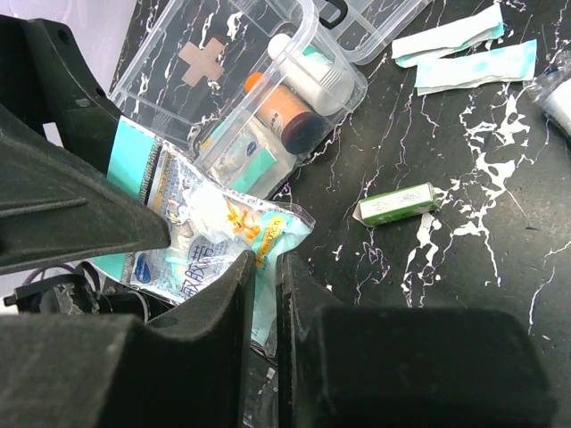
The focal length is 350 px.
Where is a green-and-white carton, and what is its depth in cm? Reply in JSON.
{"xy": [397, 203], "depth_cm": 27.6}
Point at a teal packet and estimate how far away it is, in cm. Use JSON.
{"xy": [215, 224], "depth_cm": 14.2}
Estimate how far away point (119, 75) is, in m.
0.59
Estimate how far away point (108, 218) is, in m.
0.14
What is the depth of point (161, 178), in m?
0.15
